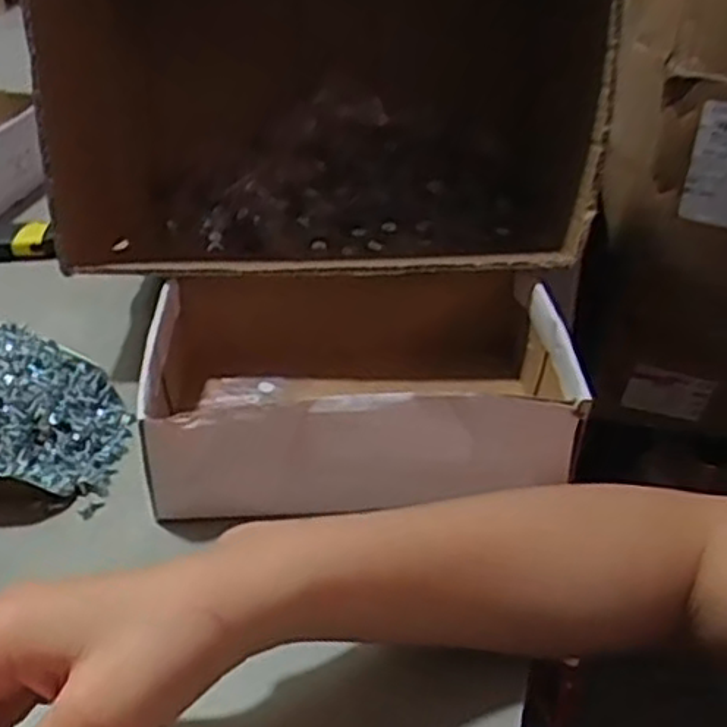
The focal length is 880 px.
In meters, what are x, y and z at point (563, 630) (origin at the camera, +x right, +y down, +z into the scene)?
(0.084, 0.112, 0.365)

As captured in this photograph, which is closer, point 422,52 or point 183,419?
point 183,419

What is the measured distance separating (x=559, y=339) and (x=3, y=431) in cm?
31.0

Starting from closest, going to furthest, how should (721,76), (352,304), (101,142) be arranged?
(352,304), (101,142), (721,76)

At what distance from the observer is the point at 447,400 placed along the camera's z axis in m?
0.445

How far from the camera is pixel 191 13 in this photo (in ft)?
2.563

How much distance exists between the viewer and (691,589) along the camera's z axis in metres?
0.379

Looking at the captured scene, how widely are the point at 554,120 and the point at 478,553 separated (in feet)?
1.713

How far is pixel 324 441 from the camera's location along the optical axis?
447 mm

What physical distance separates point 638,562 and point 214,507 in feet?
0.694

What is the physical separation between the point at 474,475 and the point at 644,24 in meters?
0.490

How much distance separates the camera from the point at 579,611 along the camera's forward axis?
0.366 meters

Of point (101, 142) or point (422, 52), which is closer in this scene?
point (101, 142)

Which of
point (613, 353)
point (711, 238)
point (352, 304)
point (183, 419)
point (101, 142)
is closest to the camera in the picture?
point (183, 419)

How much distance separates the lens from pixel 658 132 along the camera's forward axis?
30.52 inches

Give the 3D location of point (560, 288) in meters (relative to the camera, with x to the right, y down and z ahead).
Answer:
(0.121, -0.046, 0.538)

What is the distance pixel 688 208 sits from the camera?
0.773 m

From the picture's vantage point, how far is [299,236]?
0.616 meters

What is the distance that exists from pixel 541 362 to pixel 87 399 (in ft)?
0.886

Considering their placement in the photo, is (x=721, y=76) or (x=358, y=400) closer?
(x=358, y=400)

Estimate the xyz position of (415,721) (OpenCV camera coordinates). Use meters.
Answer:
(0.022, 0.149, 0.360)

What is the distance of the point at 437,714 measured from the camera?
0.363m
